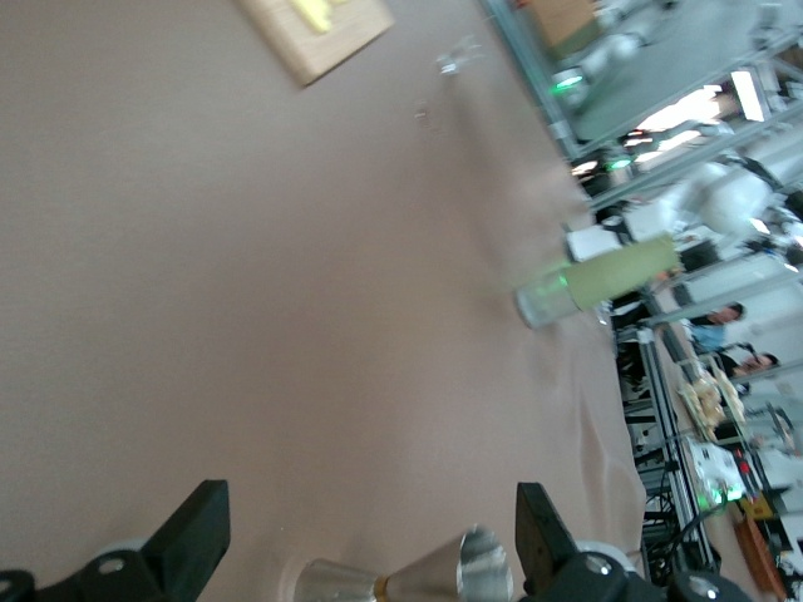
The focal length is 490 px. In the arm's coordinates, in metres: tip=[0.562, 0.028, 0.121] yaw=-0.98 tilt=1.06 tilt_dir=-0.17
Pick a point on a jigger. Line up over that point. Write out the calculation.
Jigger: at (467, 570)
Where the gripper would land: (171, 536)
Gap right in the image ~ 0.097 m
Gap up in the image ~ -0.016 m
Image right, in the arm's axes = (cos(yaw), sin(yaw)) = (cos(-0.98), sin(-0.98)) = (0.557, -0.830)
Image up, in the arm's axes = (-sin(yaw), cos(yaw)) = (0.830, 0.557)
Move = gap right * image right + gap up * image up = 0.097 * (0.557, -0.830) + (-0.016) * (0.830, 0.557) = (0.041, -0.089) m
Target = tip + move = (0.562, 0.028) + (0.041, -0.089) = (0.603, -0.061) m
Distance to move = sqrt(0.041**2 + (-0.089)**2) = 0.098 m
Lined up before moving (within 0.02 m)? 0.098 >= 0.02, so no
